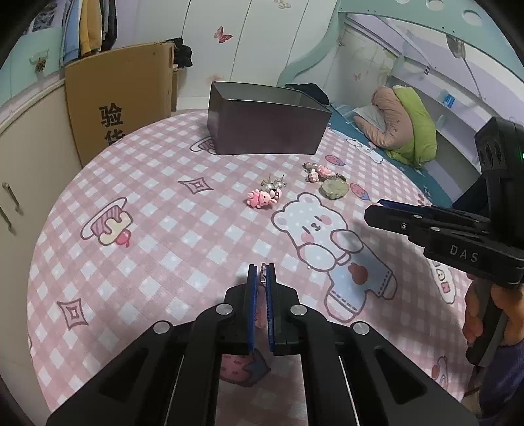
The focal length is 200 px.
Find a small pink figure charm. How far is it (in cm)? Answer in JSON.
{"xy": [259, 199], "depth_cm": 17.5}
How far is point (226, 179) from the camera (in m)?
0.20
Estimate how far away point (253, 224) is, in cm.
16.7
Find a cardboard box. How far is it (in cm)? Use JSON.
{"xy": [119, 90], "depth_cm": 49.3}
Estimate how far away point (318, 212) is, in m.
0.20
